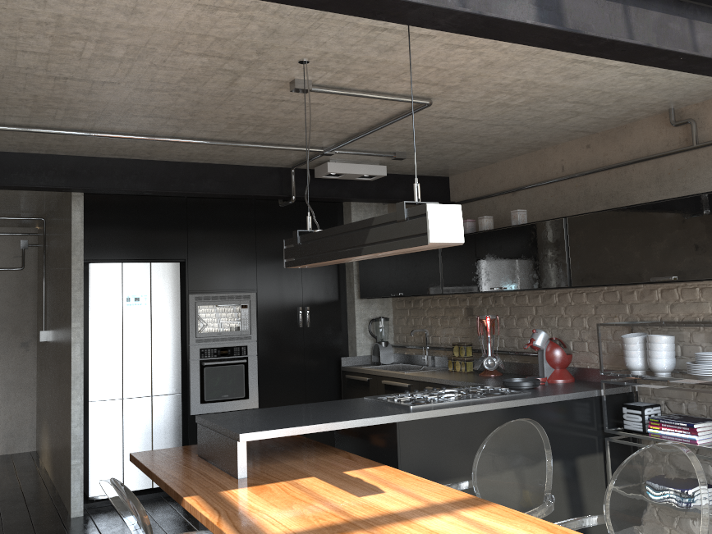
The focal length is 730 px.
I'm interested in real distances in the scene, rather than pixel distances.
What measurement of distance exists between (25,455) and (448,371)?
4951 millimetres

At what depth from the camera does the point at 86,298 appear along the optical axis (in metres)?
5.80

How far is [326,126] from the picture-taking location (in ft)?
13.4

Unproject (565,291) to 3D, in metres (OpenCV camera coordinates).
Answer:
(1.38, 0.16, 4.82)

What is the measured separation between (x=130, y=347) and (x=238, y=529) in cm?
360

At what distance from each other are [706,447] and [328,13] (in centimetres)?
274

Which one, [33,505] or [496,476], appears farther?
[33,505]

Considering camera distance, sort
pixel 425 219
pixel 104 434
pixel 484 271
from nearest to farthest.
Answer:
pixel 425 219 < pixel 484 271 < pixel 104 434

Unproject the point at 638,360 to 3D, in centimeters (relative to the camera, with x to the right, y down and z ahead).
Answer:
(156, 51, 406)

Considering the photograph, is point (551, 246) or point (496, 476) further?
point (551, 246)

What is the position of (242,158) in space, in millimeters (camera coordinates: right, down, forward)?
(-768, -735, 4886)

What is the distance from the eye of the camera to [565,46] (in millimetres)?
2283

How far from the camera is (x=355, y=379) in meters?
6.25

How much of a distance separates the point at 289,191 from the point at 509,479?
2833 mm

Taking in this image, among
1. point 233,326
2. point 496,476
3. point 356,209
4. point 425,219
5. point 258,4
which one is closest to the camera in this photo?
point 425,219

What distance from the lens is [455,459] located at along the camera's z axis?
371 centimetres

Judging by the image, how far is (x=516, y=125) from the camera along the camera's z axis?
424 cm

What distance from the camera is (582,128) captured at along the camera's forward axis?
439cm

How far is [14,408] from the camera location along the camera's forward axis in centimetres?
805

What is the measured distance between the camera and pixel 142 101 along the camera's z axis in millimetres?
3451

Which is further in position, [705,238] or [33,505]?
[33,505]

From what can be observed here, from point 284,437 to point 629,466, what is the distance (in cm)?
207

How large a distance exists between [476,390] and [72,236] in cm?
325
